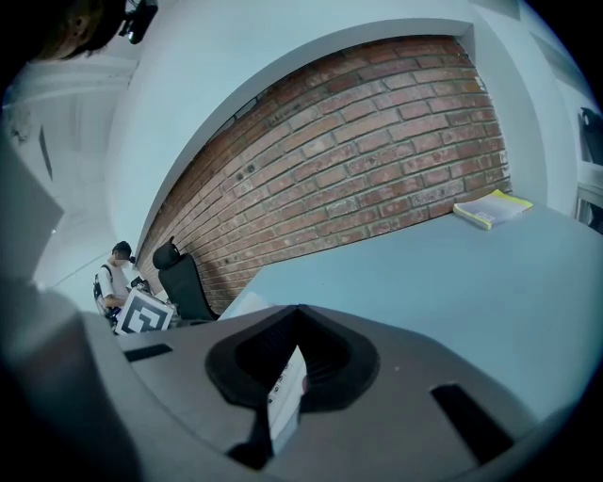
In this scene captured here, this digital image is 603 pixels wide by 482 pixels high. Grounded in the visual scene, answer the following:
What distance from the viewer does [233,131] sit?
0.494m

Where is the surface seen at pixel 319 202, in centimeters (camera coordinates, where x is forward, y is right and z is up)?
(52.4, 7.1, 13.4)

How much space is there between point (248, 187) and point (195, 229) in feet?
1.774

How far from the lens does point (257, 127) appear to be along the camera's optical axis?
0.466 meters

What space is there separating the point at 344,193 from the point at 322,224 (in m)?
0.145

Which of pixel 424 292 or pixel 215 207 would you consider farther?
pixel 215 207

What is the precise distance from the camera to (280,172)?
1.708 ft

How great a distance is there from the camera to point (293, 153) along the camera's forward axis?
477mm

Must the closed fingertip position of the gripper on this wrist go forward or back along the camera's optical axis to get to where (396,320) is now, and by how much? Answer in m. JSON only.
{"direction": "forward", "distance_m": 0.106}

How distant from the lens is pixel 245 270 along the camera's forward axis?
80.2cm

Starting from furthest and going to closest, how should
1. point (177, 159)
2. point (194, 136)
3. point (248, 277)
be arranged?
point (248, 277)
point (177, 159)
point (194, 136)

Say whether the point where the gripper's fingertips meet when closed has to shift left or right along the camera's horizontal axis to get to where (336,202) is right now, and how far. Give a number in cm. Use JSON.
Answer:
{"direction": "right", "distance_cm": 13.8}

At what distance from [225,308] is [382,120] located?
1.575m

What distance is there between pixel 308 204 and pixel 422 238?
0.410 metres

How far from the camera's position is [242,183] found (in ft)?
1.917

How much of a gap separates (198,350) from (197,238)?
1.042m

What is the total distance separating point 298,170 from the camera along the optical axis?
0.498 metres

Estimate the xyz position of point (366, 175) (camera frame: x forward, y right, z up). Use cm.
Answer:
(43.8, 22.2, 21.4)

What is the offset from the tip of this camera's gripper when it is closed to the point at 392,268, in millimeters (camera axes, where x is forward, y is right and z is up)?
(224, 245, -27)

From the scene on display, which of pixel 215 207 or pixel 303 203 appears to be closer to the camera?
pixel 303 203

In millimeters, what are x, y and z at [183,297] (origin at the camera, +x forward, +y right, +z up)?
(796, -833, -417)

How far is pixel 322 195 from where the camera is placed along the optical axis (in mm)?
509

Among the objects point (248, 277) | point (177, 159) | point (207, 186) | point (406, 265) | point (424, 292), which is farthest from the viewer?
point (248, 277)

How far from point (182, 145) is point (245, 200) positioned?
1.262 ft

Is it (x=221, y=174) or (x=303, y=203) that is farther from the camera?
(x=221, y=174)

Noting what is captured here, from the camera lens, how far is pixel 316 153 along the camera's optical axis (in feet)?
1.498

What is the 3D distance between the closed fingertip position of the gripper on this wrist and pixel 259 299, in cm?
41.7
